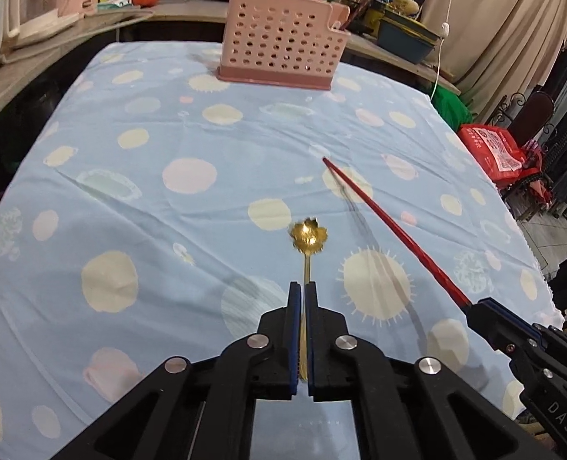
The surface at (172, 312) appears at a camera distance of 15.3 cm.
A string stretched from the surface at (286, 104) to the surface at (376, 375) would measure 33.7 cm.
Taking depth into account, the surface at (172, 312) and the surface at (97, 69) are 44.1 cm apart.
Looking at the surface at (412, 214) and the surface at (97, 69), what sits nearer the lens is the surface at (412, 214).
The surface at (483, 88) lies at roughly 94.9 cm from the camera.
